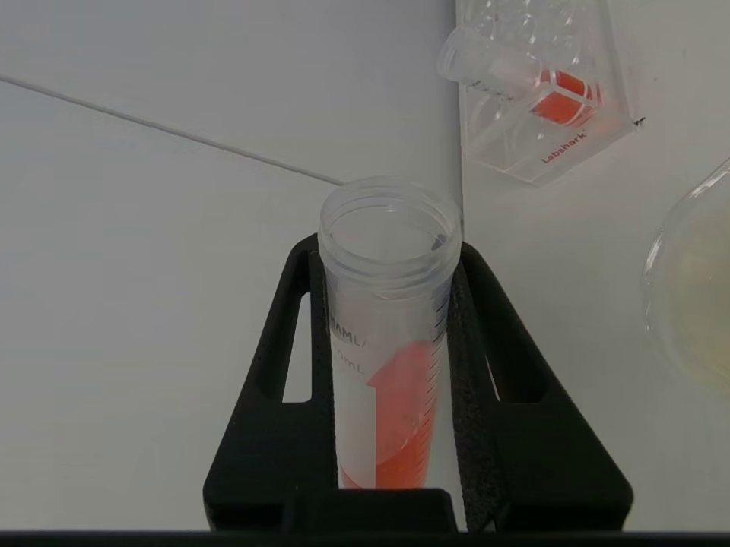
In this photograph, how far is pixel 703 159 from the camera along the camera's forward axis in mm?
299

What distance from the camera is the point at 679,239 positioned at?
0.577ft

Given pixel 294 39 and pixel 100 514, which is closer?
pixel 100 514

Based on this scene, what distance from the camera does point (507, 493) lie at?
0.215ft

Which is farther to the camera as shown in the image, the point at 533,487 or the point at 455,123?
the point at 455,123

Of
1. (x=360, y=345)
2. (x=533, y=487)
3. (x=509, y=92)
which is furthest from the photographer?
(x=509, y=92)

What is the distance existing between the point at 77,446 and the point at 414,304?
10.22 inches

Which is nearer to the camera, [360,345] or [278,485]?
[278,485]

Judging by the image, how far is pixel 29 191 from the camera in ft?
1.01

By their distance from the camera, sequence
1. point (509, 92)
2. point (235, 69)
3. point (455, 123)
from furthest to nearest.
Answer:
point (455, 123) → point (235, 69) → point (509, 92)

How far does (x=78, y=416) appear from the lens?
281mm

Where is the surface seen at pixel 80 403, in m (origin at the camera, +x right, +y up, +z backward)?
(-0.170, -0.077, -0.284)

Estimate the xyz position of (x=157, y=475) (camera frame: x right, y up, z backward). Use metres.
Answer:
(-0.127, -0.124, -0.294)

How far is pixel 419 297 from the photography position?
0.11 meters

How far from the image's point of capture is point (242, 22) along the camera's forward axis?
42.7 cm

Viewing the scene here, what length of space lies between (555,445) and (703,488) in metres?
0.26

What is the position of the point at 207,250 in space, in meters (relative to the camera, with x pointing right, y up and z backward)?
(-0.115, 0.017, -0.353)

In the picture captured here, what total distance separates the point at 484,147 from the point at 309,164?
150 millimetres

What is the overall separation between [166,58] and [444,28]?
0.33 meters

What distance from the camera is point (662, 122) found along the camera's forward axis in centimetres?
32.5

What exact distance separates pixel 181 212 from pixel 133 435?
15.6 centimetres

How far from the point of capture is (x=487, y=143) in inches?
13.45

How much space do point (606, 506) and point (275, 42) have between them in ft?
1.51
